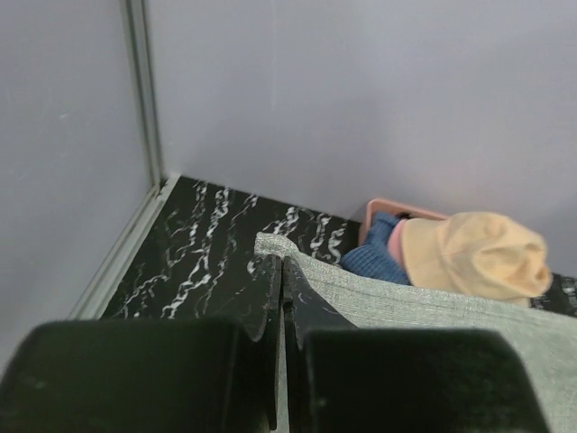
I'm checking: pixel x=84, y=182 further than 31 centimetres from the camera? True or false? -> True.
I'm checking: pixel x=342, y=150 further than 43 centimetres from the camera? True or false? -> True.
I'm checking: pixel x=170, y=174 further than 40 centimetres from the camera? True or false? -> True.
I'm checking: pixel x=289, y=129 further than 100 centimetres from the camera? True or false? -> False.
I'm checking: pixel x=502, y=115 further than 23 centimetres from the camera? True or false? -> True.
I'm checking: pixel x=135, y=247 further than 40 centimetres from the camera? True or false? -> True.
